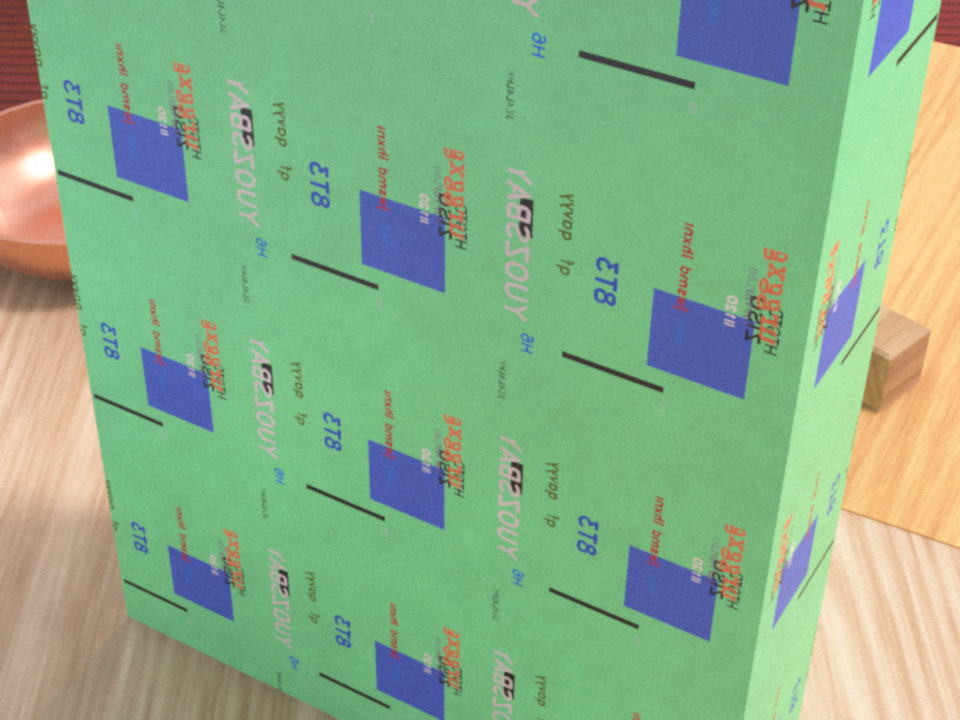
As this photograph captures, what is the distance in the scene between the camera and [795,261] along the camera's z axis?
13.13 inches

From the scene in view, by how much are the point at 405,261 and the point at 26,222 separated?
0.379 metres

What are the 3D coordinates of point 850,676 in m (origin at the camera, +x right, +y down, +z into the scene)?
(0.117, 0.100, 0.528)

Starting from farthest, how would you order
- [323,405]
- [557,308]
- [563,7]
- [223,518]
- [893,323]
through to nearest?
[893,323]
[223,518]
[323,405]
[557,308]
[563,7]

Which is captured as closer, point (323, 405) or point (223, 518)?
point (323, 405)

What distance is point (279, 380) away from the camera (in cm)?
43.8

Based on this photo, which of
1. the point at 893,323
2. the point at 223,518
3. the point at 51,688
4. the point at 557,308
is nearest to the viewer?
the point at 557,308

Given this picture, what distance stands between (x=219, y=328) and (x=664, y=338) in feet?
0.439

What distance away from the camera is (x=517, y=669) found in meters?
0.451

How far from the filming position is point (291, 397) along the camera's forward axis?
439 millimetres

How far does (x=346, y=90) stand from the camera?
0.372 meters

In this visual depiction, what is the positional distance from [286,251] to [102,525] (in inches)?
8.08

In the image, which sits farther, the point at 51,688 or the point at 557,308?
the point at 51,688

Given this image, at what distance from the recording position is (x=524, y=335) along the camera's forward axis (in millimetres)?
383

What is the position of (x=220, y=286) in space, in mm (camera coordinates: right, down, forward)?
(-67, -19, 430)

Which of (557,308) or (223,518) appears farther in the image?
(223,518)

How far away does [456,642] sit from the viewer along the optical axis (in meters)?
0.458

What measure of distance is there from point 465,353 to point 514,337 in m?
0.016

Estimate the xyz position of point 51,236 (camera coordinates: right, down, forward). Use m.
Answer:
(-0.184, -0.053, 0.714)

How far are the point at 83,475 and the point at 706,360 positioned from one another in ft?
1.014

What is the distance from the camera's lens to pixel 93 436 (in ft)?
2.019

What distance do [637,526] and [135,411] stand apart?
0.530 feet

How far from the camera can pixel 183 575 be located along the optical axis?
1.681 feet
